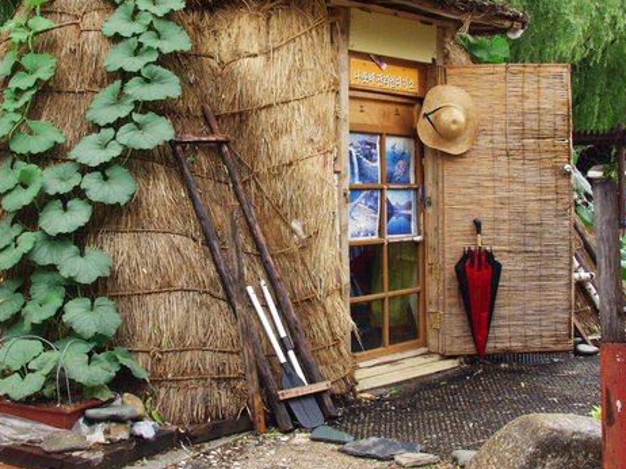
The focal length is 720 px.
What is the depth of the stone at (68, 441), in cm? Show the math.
Edge pixels: (39, 446), (88, 441)
Real span ≈ 26.8 cm
Span in the image = √((88 − 39)² + (446 − 441)²) = 49 px
Depth = focal length × real span / span in the image = 720 × 26.8 / 49 = 393.8 cm
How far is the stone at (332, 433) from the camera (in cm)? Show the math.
Edge pixels: (310, 433), (354, 439)
Real span ≈ 27.4 cm
Span in the image = √((354 − 310)² + (439 − 433)²) = 44 px
Depth = focal length × real span / span in the image = 720 × 27.4 / 44 = 448.4 cm
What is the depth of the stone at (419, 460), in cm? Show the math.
Edge pixels: (394, 460), (439, 459)
Real span ≈ 25.6 cm
Span in the image = √((439 − 394)² + (460 − 459)²) = 45 px
Depth = focal length × real span / span in the image = 720 × 25.6 / 45 = 409.6 cm
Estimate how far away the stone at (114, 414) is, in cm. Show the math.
Edge pixels: (84, 413), (137, 413)
Real span ≈ 30.7 cm
Span in the image = 137 − 84 = 53 px
Depth = focal length × real span / span in the image = 720 × 30.7 / 53 = 417.1 cm
